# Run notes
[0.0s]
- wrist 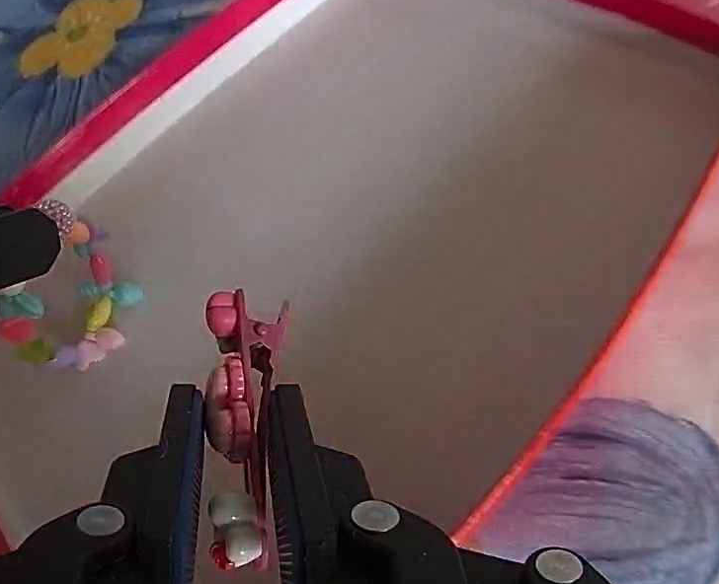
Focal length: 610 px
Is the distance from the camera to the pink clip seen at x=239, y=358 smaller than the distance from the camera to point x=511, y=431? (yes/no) yes
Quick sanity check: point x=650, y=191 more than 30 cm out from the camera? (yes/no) no
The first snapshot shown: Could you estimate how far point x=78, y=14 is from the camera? 31.7 cm
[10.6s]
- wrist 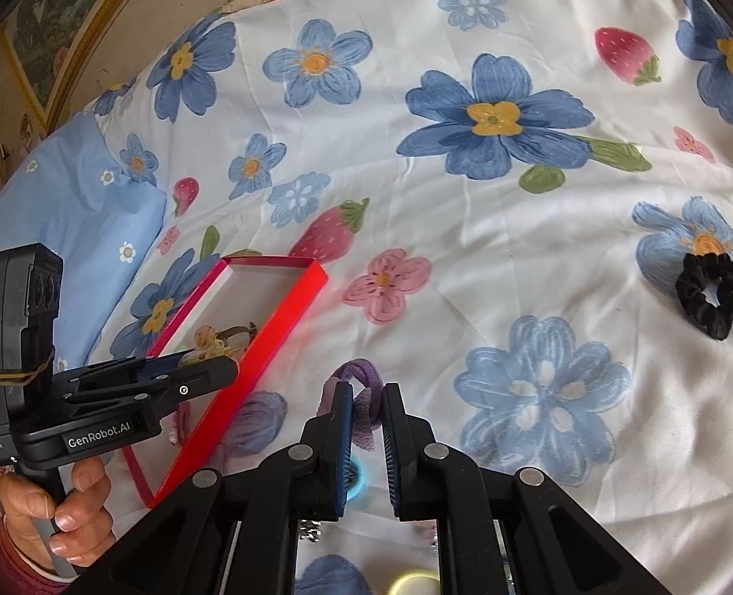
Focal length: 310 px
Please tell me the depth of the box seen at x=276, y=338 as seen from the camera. 27.2 cm
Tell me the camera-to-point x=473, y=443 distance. 15.7 cm
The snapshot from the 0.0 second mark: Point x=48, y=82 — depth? 29.0 cm
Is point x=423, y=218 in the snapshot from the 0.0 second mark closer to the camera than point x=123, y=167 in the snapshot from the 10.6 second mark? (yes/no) yes
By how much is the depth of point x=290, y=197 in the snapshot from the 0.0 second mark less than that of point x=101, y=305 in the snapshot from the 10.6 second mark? 31.2 cm
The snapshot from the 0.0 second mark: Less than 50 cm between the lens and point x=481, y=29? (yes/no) yes
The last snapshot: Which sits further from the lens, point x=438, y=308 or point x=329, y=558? point x=438, y=308
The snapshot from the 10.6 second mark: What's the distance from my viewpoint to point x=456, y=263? 24.8 cm
